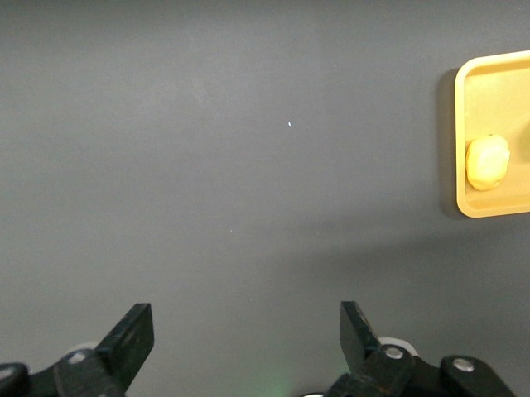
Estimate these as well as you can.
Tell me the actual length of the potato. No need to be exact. It measures roughly 9 cm.
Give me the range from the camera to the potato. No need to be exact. Estimated at 52 cm.
